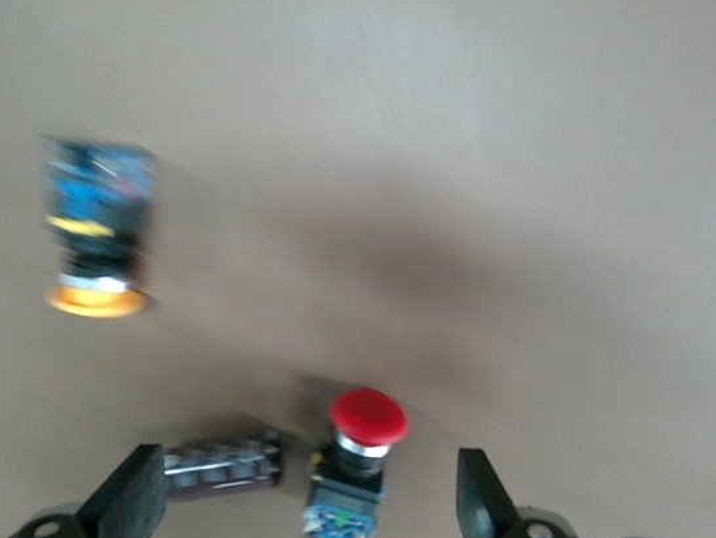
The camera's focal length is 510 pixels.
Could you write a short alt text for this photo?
Two push buttons with coloured caps and a dark cylindrical part on a plain pale surface, seen between gripper fingers.

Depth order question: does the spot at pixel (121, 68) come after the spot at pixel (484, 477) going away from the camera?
yep

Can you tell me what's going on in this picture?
A slightly blurry view past two black gripper fingers shows a red-capped button, a yellow-orange-capped button and a dark, shiny cylindrical object lying on a plain greyish-beige surface.

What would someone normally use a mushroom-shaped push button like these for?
It is normally pressed by hand to switch a machine or circuit, often to stop it.

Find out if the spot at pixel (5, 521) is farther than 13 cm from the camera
yep

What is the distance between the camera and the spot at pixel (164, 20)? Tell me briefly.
23.3 cm or so.

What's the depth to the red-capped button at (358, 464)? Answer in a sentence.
The red-capped button at (358, 464) sits about 24.7 cm away.

